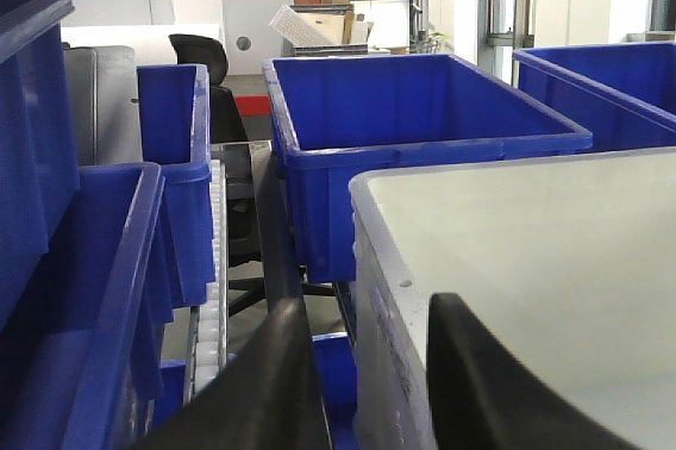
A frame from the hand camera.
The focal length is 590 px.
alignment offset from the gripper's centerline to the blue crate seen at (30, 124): Left 228 millimetres, down 37 millimetres.
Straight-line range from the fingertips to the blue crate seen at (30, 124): 380 millimetres.
